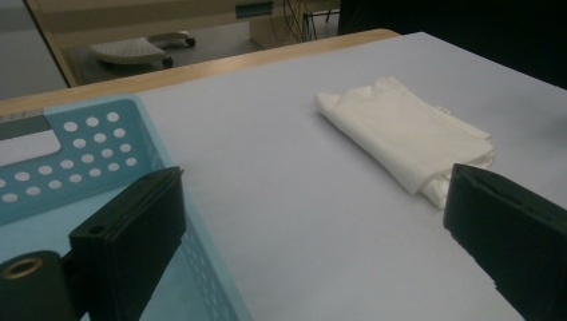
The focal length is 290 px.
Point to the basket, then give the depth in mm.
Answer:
[80, 161], 237 mm

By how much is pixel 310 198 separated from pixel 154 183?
201mm

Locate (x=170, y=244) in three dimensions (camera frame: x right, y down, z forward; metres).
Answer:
(-0.032, 0.024, 0.082)

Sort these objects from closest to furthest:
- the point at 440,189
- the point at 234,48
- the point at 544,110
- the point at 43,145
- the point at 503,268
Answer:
1. the point at 503,268
2. the point at 440,189
3. the point at 43,145
4. the point at 544,110
5. the point at 234,48

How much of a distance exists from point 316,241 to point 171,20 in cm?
137.8

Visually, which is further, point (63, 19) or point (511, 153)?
point (63, 19)

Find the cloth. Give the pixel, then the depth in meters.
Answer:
(408,137), 0.310 meters

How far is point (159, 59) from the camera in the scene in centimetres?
166.1

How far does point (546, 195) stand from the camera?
28.8 cm

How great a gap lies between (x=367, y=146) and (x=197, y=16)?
132.9cm

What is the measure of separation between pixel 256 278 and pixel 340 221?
88 mm

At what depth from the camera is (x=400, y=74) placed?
18.65 inches

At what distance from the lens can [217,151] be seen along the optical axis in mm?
312

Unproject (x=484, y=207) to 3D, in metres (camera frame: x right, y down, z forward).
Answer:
(0.052, 0.012, 0.075)

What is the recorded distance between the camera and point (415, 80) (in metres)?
0.458

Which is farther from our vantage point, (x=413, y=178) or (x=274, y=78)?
(x=274, y=78)

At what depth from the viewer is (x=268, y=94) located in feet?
1.330

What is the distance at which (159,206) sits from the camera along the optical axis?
0.251 ft

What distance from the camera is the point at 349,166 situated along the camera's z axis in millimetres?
306
